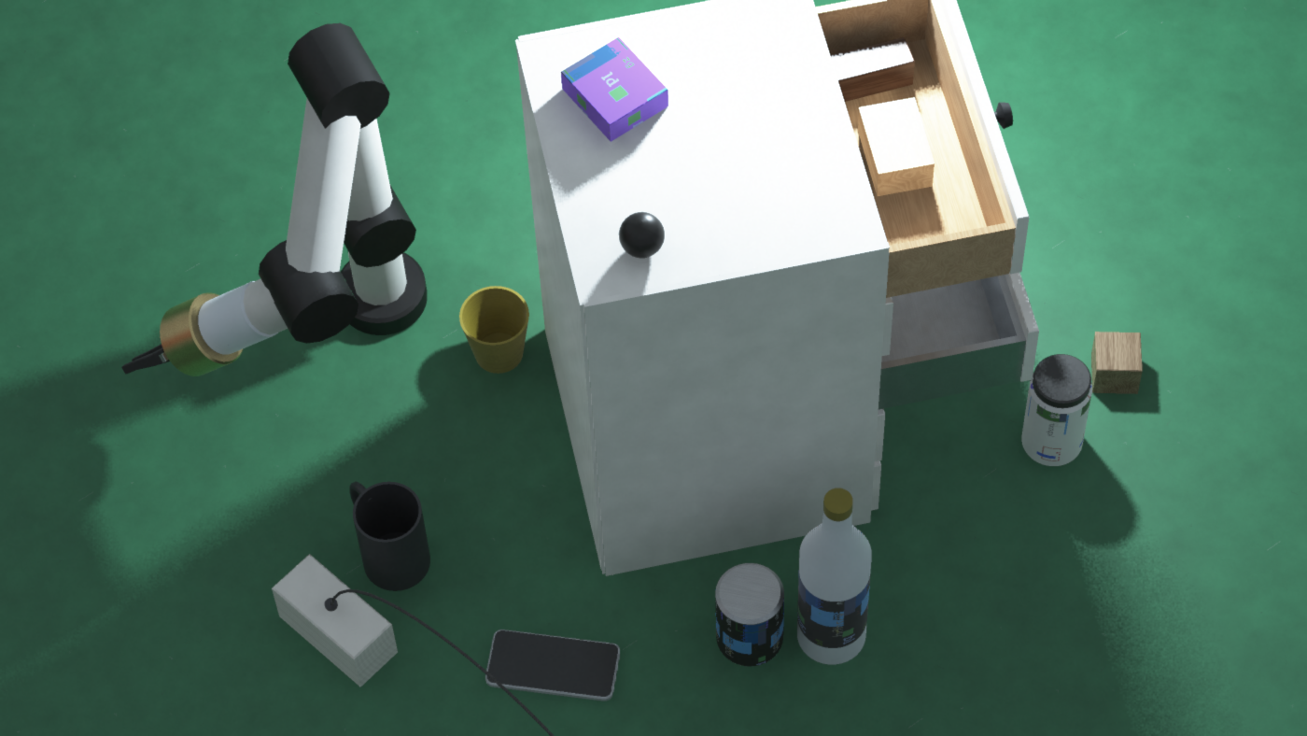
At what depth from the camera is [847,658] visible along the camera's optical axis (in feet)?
11.343

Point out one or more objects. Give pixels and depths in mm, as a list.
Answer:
- block (874, 69): 3275 mm
- phone (554, 665): 3462 mm

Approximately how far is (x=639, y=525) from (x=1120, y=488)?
55.9cm

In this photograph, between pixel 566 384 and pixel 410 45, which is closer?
pixel 566 384

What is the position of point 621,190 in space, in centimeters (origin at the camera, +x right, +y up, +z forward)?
(-3.2, 17.6, 312.4)

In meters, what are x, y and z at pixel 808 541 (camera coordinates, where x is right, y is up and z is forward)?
(0.162, -0.182, 3.312)

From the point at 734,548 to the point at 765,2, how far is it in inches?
25.58

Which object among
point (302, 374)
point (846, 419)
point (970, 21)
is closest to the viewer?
point (846, 419)

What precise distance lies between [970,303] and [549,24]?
2.552 feet

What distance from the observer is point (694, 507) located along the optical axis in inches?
135.35

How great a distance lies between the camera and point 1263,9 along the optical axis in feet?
12.858

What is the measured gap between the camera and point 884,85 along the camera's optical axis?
10.828 feet

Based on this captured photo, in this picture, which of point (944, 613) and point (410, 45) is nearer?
point (944, 613)

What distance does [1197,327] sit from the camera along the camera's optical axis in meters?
3.679

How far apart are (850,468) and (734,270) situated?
1.449 feet

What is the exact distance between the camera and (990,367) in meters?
3.344

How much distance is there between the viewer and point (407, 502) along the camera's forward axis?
137.33 inches

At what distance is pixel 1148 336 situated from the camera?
367.4 cm
